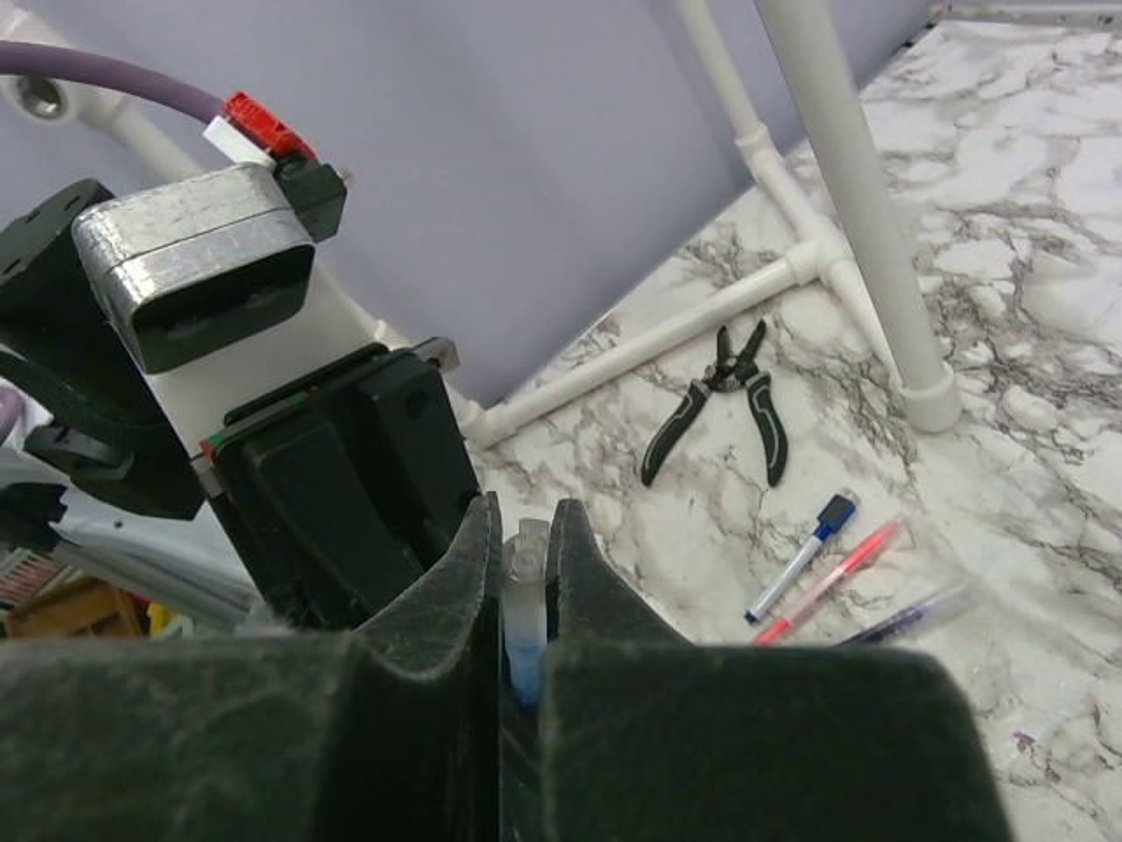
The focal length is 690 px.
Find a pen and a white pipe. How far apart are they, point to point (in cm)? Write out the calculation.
Pen: pixel (838, 509), depth ≈ 45.2 cm
White pipe: pixel (800, 27), depth ≈ 27.0 cm
Difference in the image plane ≈ 23.0 cm
Depth difference = 45.2 − 27.0 = 18.2 cm
Straight-line distance = √(difference in the image plane² + depth difference²) = √(23.0² + 18.2²) = 29.3 cm
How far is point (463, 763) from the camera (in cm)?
7.1
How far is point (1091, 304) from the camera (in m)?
0.451
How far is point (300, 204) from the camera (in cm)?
16.1
